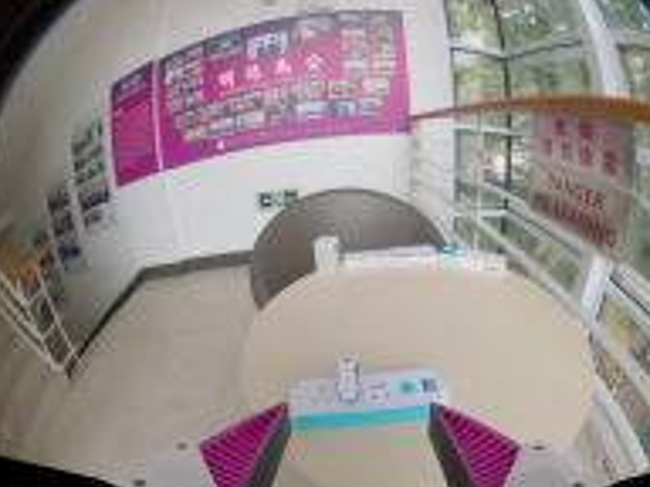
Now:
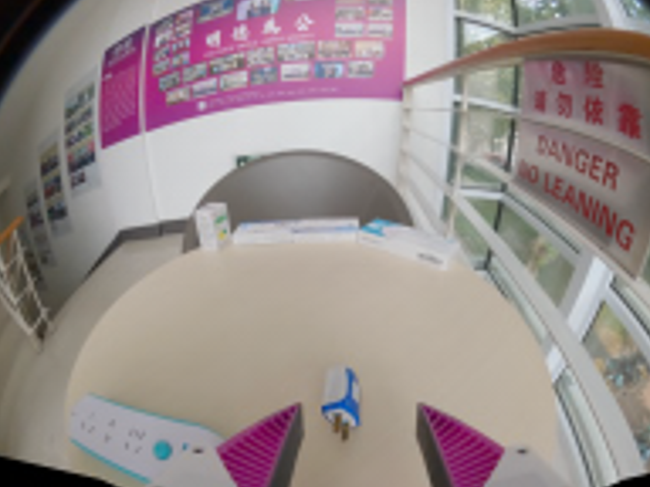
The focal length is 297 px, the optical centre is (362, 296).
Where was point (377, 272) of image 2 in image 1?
[462, 280]
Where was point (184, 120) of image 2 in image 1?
[204, 159]
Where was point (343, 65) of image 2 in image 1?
[354, 103]
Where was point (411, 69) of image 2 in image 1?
[415, 103]
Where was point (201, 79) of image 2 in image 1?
[218, 119]
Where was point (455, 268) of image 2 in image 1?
[510, 278]
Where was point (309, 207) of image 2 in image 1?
[358, 239]
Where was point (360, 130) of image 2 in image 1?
[374, 164]
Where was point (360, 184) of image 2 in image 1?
[398, 216]
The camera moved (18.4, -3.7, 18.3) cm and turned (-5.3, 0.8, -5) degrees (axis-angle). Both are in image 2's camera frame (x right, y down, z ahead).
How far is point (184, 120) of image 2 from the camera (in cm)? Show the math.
Match in image 1: (204, 159)
Lens distortion: too large to triangulate
Depth by eye: about 174.3 cm
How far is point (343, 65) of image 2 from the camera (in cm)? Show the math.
Match in image 1: (354, 103)
Lens distortion: too large to triangulate
Depth by eye: about 162.5 cm
